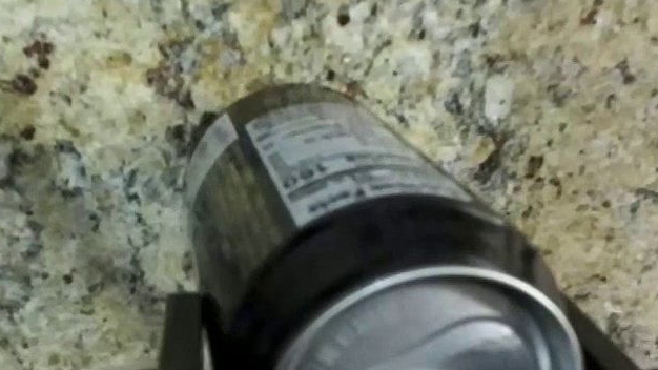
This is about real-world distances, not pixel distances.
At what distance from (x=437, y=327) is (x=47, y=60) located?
142mm

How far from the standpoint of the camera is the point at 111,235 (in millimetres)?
235

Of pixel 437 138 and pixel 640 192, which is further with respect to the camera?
pixel 640 192

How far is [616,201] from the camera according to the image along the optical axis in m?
0.276

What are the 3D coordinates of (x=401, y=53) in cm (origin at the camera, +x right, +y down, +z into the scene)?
(2.1, -3.9, 24.0)

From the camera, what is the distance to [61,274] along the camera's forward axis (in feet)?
0.771

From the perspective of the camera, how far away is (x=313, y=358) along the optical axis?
125 millimetres

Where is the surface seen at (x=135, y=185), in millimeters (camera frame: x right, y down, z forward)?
(-60, 0, 232)

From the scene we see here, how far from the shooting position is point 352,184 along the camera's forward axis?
0.146 metres

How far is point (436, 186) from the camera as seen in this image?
14.7cm

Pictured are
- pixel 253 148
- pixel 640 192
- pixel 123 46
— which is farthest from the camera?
pixel 640 192

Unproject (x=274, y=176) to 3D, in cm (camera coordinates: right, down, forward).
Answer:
(-1.1, -0.2, 16.0)

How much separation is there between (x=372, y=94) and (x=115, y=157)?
0.080 metres

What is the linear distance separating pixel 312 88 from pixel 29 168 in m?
0.088

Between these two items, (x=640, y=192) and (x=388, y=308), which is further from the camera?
(x=640, y=192)

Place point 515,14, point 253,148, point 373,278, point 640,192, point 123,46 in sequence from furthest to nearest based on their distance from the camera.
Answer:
point 640,192, point 515,14, point 123,46, point 253,148, point 373,278

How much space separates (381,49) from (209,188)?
83mm

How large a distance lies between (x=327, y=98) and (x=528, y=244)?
7.3 cm

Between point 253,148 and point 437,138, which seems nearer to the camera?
point 253,148

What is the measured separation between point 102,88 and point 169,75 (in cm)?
2.0

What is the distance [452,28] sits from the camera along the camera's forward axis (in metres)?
0.241

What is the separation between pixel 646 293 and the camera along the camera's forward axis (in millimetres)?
293

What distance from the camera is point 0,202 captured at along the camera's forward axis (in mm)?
223
